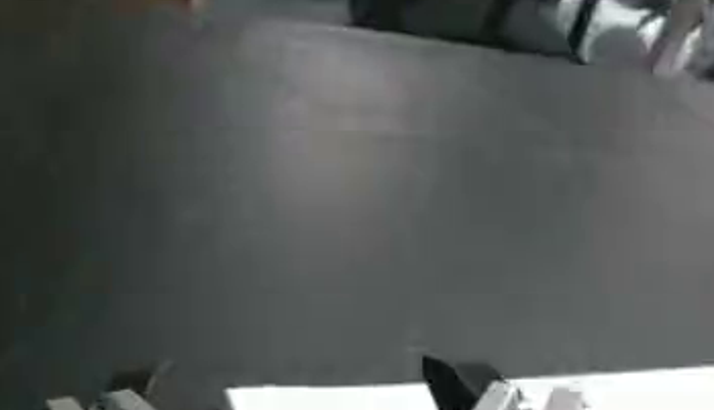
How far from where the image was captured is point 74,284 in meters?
0.277

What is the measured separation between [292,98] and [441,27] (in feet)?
4.162

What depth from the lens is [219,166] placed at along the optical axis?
14.66 inches

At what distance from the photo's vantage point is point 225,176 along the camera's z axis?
366 mm

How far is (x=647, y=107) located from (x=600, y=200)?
0.178 meters

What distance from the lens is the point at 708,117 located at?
0.579 metres

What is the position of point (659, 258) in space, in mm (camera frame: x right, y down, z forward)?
(166, 30, 398)

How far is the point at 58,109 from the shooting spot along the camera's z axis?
1.254 feet

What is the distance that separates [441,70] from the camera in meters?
0.545

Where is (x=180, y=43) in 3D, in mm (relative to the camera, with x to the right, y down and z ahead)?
(-131, -119, 485)

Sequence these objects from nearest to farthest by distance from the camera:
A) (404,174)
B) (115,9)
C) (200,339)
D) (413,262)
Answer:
(200,339), (413,262), (404,174), (115,9)

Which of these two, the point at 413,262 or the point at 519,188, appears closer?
the point at 413,262

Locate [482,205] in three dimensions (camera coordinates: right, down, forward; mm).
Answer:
(71, 0, 402)

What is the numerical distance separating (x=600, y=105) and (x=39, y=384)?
0.464m

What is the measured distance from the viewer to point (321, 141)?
16.45 inches

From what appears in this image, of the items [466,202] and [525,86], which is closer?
[466,202]

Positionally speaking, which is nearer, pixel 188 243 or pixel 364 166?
pixel 188 243

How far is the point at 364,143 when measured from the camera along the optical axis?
427 millimetres

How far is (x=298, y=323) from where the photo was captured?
292 millimetres

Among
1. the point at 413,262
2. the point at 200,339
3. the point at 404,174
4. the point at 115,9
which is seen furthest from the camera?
the point at 115,9

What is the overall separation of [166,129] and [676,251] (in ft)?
0.991

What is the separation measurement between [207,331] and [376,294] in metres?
0.084

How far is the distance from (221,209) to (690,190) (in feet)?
1.032
